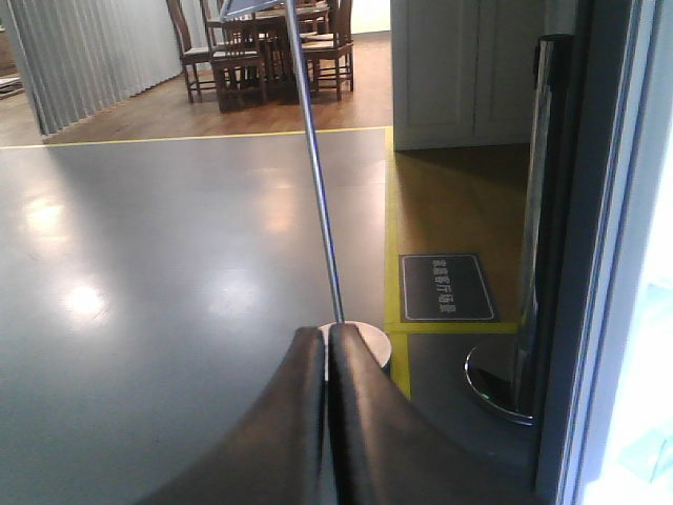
deeper object, point x=225, y=164 vs point x=518, y=362: point x=225, y=164
point x=589, y=450 distance to camera: 0.7 m
depth of point x=532, y=228: 1.1 m
direct distance point x=225, y=164–point x=518, y=362: 2.4 m
